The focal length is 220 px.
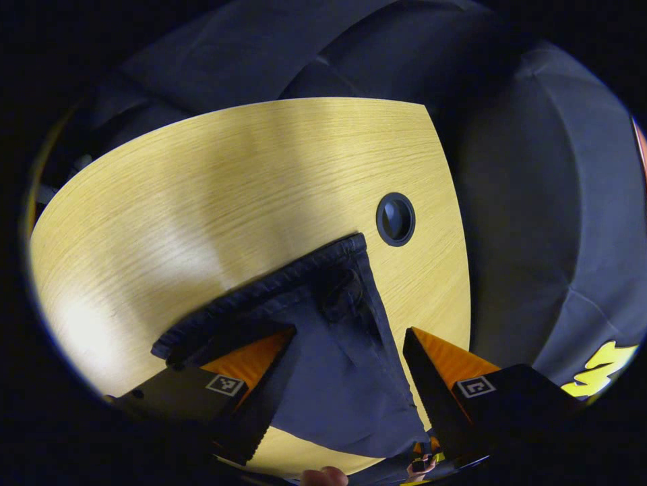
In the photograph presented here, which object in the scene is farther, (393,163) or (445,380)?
(393,163)

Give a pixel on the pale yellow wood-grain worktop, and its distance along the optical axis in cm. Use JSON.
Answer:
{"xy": [211, 202], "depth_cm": 12.4}

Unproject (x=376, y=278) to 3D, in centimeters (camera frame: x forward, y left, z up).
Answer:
(19.8, -5.0, -3.8)

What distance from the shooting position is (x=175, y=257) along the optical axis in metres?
0.11

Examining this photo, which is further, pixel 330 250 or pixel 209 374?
pixel 330 250

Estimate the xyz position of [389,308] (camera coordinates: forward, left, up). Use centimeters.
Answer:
(21.1, -6.9, -7.9)

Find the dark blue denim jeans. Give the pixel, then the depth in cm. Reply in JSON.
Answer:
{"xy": [332, 344], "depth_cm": 15.4}

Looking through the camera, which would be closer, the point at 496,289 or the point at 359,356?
the point at 359,356

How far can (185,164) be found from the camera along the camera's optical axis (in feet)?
0.37

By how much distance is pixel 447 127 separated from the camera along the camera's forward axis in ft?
0.84

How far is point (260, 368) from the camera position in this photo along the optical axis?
88mm

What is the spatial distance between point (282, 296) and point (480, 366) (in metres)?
0.13

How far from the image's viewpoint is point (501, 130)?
0.595 feet

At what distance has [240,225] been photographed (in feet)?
0.45

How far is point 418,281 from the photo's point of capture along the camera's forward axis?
238mm

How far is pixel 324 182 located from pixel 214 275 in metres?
0.11

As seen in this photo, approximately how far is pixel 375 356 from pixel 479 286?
0.975 feet

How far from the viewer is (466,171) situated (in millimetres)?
268

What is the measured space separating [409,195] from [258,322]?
20.6 cm
